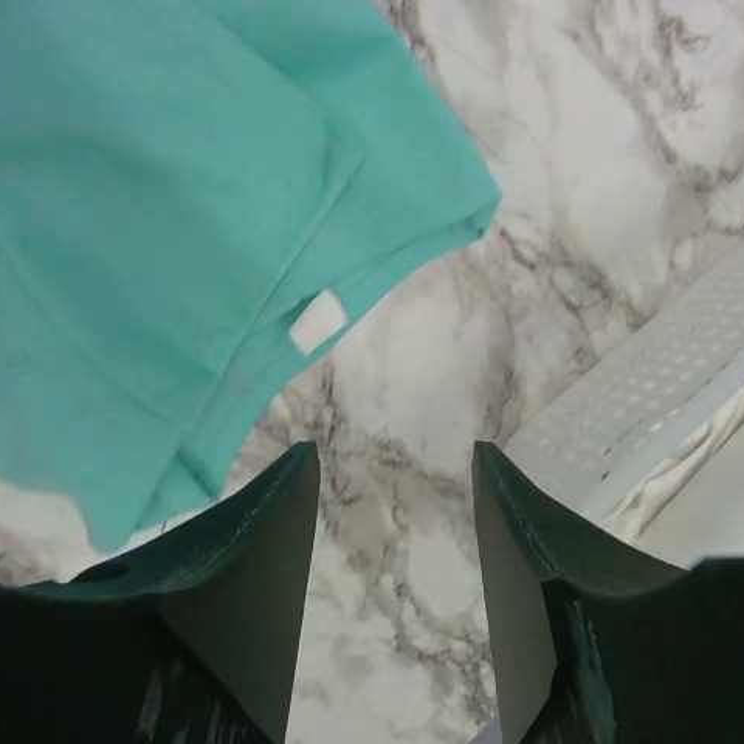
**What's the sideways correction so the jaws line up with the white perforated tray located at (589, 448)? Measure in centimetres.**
right by 8.3 centimetres

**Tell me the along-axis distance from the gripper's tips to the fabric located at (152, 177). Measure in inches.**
4.7 inches

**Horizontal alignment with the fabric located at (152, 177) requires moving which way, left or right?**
left

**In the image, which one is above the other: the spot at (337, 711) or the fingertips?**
the fingertips

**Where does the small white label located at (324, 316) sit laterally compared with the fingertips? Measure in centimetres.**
left by 3.5 centimetres

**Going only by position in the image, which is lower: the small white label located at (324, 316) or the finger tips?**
the finger tips

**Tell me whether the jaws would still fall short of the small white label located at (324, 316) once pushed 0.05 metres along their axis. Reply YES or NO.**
YES

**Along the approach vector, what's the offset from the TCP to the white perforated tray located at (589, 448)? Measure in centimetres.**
6.9 centimetres

